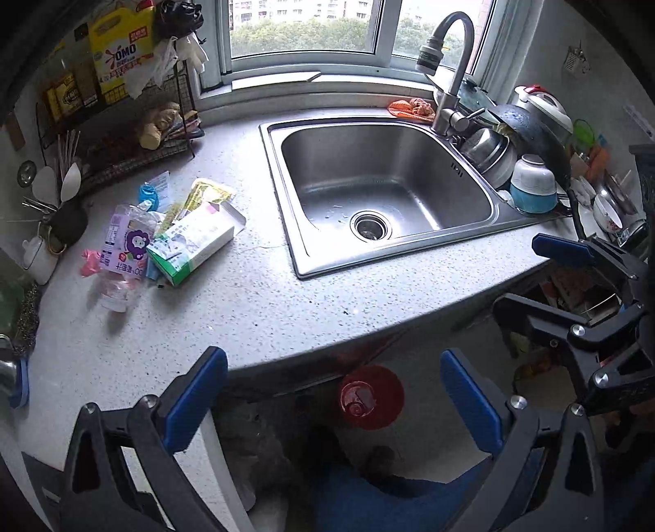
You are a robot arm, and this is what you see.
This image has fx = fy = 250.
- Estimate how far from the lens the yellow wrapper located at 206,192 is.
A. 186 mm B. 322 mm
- B
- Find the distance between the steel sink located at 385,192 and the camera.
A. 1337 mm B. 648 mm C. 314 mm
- B
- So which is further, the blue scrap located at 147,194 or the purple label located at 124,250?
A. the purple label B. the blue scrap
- B
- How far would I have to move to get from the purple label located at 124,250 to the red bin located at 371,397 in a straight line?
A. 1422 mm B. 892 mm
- B
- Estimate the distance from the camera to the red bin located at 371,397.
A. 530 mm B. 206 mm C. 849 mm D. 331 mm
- C
